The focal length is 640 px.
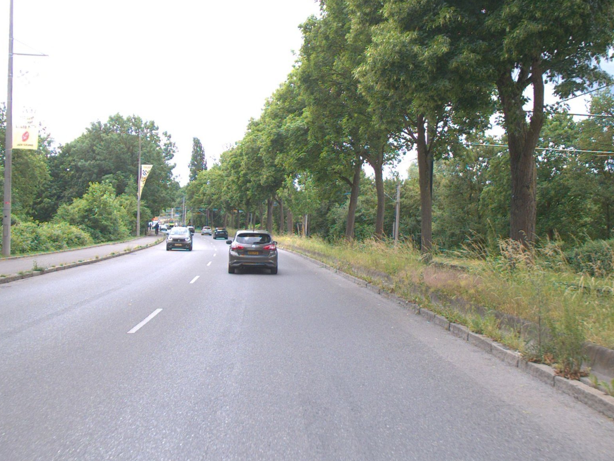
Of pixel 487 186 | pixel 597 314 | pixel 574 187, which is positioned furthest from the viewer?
pixel 487 186

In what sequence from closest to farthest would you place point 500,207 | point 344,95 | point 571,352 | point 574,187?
point 571,352 → point 344,95 → point 574,187 → point 500,207

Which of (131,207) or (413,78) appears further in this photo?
(131,207)

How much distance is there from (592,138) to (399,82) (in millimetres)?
35164

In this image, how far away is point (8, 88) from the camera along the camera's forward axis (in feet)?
81.1

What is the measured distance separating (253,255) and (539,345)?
1488 centimetres

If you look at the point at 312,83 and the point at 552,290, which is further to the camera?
the point at 312,83

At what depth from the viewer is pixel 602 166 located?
1640 inches

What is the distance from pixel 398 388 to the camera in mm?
6446

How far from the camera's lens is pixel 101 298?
46.8 feet

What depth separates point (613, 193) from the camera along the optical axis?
126 feet

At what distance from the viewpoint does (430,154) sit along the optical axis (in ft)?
76.6

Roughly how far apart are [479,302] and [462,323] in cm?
60

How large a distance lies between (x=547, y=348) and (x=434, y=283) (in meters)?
5.44

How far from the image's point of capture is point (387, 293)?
15.7 metres

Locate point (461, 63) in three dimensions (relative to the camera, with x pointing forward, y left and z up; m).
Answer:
(10.52, -2.53, 2.61)

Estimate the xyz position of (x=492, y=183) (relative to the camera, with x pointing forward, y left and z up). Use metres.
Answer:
(52.57, -15.13, 3.66)

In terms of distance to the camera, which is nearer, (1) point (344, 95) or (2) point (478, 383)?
(2) point (478, 383)

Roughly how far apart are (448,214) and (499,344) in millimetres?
49849

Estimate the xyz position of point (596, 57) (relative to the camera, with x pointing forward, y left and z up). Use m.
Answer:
(10.65, -4.79, 2.72)

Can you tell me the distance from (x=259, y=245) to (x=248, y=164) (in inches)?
1743

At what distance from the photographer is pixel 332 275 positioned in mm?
22715

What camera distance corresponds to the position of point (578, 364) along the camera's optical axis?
6.59 meters
